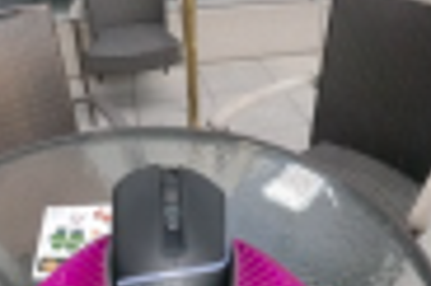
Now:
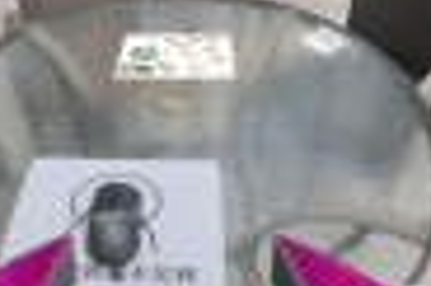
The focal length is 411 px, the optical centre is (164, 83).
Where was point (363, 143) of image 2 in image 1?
out of view
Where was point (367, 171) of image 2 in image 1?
out of view
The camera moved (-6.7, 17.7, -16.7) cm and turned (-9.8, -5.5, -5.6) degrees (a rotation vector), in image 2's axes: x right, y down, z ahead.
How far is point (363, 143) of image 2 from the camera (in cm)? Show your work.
Match in image 1: out of view, so can't triangulate
Depth by eye ≈ 57.0 cm
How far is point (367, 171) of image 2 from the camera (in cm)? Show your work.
Match in image 1: out of view, so can't triangulate
Depth by eye ≈ 52.2 cm
